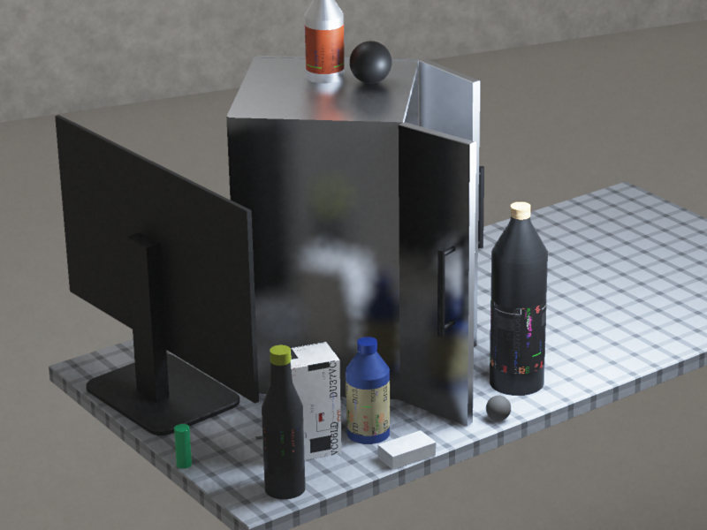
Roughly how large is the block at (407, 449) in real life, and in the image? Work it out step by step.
Actual size ≈ 8.7 cm
Opposite edges: (380, 459), (434, 441)
Size in the image = √((434 − 380)² + (459 − 441)²) = 57 px
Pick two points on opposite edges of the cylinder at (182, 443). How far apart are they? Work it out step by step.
Actual size ≈ 7.0 cm
Opposite edges: (181, 424), (184, 468)
Size in the image = √((184 − 181)² + (468 − 424)²) = 44 px
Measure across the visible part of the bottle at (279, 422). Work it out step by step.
Actual size ≈ 5.7 cm
Opposite edges: (262, 423), (302, 421)
Size in the image = √((302 − 262)² + (423 − 421)²) = 40 px
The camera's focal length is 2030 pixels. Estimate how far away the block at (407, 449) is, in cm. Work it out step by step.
Distance = focal length × actual size ÷ size in the image = 2030 × 8.7 ÷ 57 = 309.8 cm
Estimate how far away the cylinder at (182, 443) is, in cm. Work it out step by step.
Distance = focal length × actual size ÷ size in the image = 2030 × 7.0 ÷ 44 = 323.0 cm
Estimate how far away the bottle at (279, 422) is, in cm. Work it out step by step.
Distance = focal length × actual size ÷ size in the image = 2030 × 5.7 ÷ 40 = 289.3 cm
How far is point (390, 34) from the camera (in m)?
6.73
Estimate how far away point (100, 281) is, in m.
3.29
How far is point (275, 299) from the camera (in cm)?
317.0
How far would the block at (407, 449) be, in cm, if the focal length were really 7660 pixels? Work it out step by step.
Distance = focal length × actual size ÷ size in the image = 7660 × 8.7 ÷ 57 = 1169.2 cm
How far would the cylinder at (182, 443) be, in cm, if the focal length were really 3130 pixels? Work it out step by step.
Distance = focal length × actual size ÷ size in the image = 3130 × 7.0 ÷ 44 = 498.0 cm
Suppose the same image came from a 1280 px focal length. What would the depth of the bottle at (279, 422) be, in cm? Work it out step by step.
Distance = focal length × actual size ÷ size in the image = 1280 × 5.7 ÷ 40 = 182.4 cm
